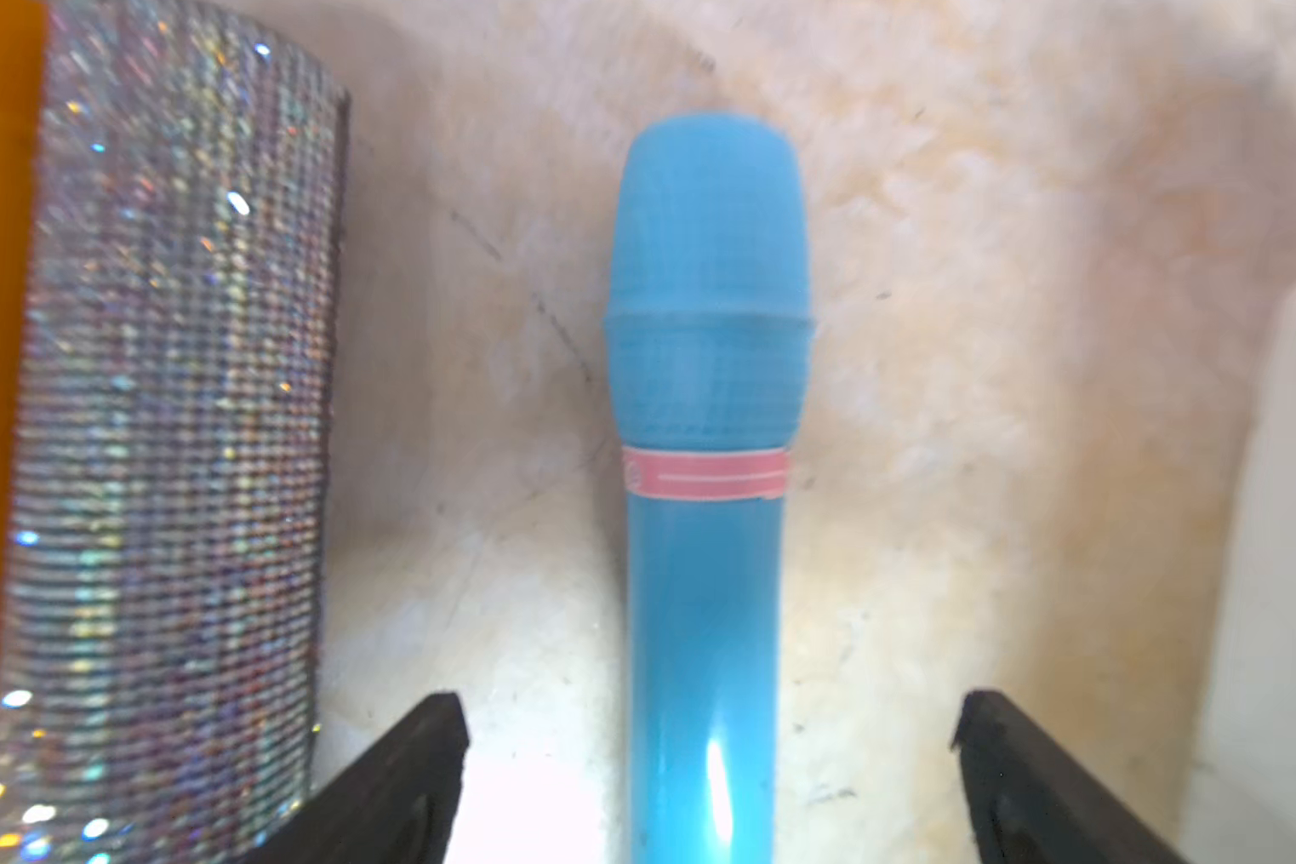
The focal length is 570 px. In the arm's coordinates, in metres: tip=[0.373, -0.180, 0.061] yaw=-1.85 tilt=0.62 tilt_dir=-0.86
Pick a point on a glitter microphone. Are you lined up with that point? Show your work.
Glitter microphone: pixel (175, 423)
Going straight down, the gripper lands at: (667, 664)
Gap right in the picture ≈ -0.078 m
Gap up in the picture ≈ 0.047 m
Picture right, in the arm's axes = (cos(yaw), sin(yaw)) = (cos(-1.85), sin(-1.85)) = (-0.276, -0.961)
Picture up, in the arm's axes = (-sin(yaw), cos(yaw)) = (0.961, -0.276)
Move = gap right * picture right + gap up * picture up = -0.078 * (-0.276, -0.961) + 0.047 * (0.961, -0.276) = (0.067, 0.062) m
New position = tip + move = (0.373, -0.180) + (0.067, 0.062) = (0.440, -0.118) m
Length of the move = sqrt(0.067^2 + 0.062^2) = 0.091 m
Lined up (within 0.02 m)? 0.091 >= 0.02, so no
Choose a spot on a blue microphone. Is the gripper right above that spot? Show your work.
Blue microphone: pixel (707, 389)
Going straight down, the gripper lands at: (667, 664)
Gap right in the picture ≈ 0.004 m
Gap up in the picture ≈ 0.053 m
Picture right, in the arm's axes = (cos(yaw), sin(yaw)) = (cos(-1.85), sin(-1.85)) = (-0.276, -0.961)
Picture up, in the arm's axes = (-sin(yaw), cos(yaw)) = (0.961, -0.276)
Move = gap right * picture right + gap up * picture up = 0.004 * (-0.276, -0.961) + 0.053 * (0.961, -0.276) = (0.050, -0.018) m
New position = tip + move = (0.373, -0.180) + (0.050, -0.018) = (0.423, -0.198) m
Length of the move = sqrt(0.050^2 + (-0.018)^2) = 0.053 m
Lined up (within 0.02 m)? 0.053 >= 0.02, so no
